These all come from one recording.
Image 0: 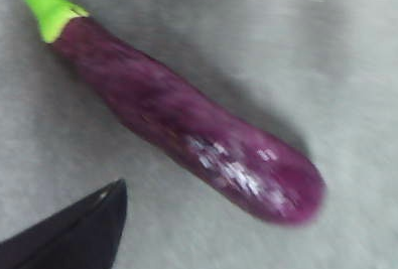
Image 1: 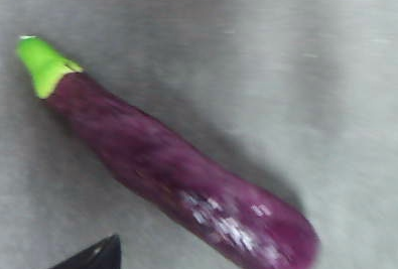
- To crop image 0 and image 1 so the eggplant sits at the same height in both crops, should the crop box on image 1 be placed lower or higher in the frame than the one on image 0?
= lower
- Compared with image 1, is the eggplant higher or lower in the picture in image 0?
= higher
